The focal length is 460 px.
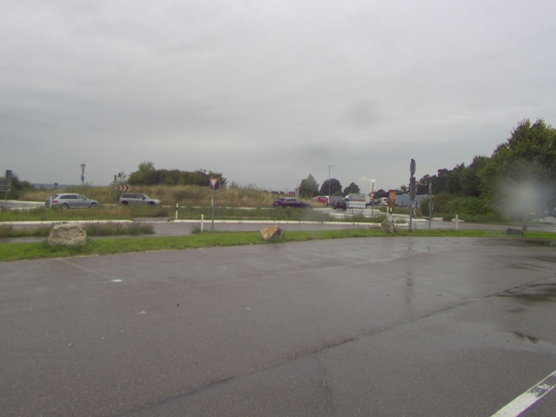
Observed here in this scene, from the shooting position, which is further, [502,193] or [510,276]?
[502,193]

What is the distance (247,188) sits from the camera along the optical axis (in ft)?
193

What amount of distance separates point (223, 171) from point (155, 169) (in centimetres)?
1137

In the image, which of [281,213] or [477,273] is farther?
[281,213]

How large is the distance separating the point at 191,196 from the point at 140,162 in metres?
25.5

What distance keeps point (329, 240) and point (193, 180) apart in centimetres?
5348

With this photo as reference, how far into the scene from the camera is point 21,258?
8708 mm

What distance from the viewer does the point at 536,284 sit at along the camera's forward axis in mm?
8569

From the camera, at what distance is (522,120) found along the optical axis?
25.3 metres

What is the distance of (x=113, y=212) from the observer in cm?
3329

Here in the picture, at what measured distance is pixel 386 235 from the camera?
1657 cm

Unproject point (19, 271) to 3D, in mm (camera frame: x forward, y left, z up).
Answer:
(7370, 4331, -1024)

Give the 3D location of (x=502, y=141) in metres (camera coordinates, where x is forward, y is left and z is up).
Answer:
(25.95, -11.65, 3.40)

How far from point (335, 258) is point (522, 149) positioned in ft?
58.2

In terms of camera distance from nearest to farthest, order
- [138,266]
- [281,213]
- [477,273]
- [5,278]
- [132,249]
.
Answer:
[5,278] → [138,266] → [477,273] → [132,249] → [281,213]

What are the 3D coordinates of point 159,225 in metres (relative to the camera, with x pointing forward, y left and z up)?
(30.03, 7.90, -1.08)

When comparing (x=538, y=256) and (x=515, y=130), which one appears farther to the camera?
(x=515, y=130)

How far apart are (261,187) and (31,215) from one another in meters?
38.8

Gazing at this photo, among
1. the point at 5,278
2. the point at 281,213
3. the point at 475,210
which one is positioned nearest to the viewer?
the point at 5,278

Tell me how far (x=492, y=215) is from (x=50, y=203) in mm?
39272

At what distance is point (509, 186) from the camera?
25113mm

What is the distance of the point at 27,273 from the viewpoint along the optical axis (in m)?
7.25

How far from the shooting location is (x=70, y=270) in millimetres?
7844
